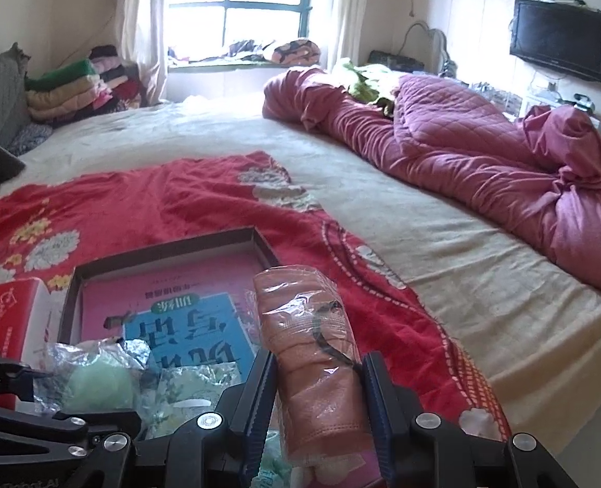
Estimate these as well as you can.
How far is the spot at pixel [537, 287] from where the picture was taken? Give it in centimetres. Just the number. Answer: 36
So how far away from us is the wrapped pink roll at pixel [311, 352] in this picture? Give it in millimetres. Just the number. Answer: 120
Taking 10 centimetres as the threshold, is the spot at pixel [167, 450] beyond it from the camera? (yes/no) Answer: No
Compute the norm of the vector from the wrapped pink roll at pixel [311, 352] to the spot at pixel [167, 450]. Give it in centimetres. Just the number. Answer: 7
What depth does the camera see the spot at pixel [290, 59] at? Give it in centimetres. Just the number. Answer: 272
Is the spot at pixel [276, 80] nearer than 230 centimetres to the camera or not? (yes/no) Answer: Yes
